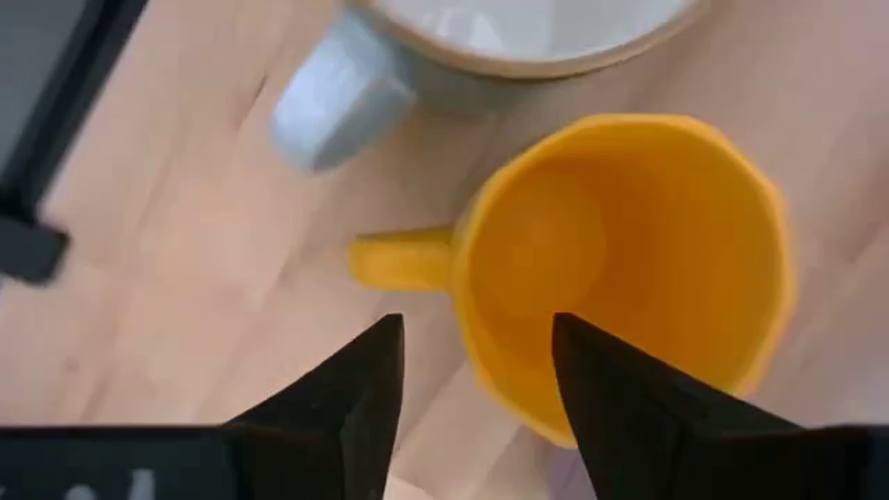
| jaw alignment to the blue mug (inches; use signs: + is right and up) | (-0.2, 2.4) |
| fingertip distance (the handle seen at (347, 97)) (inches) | 2.4 |
